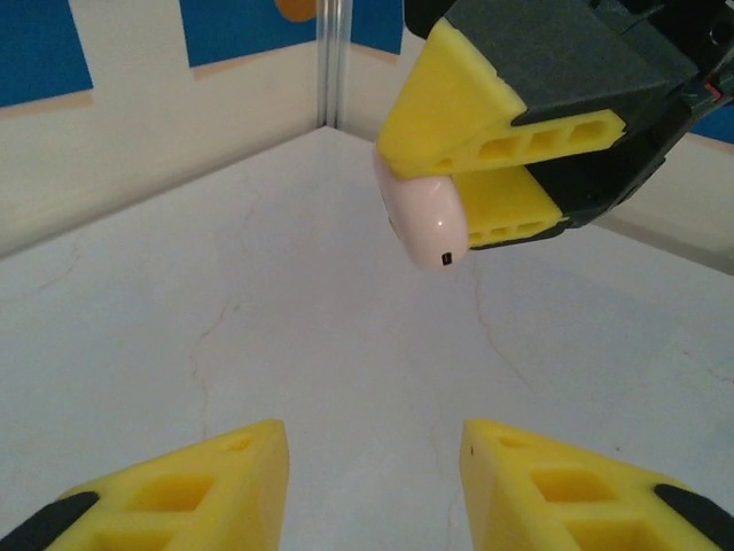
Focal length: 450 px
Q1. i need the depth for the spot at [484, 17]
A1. about 4.5 inches

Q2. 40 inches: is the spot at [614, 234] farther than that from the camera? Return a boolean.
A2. false

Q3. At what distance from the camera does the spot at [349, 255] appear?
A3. about 19.8 inches

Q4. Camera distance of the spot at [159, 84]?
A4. about 21.4 inches

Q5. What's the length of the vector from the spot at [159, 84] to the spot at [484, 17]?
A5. about 21.3 inches

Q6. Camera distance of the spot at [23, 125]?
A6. about 17.5 inches

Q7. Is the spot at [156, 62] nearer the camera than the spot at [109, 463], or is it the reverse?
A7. the spot at [109, 463]

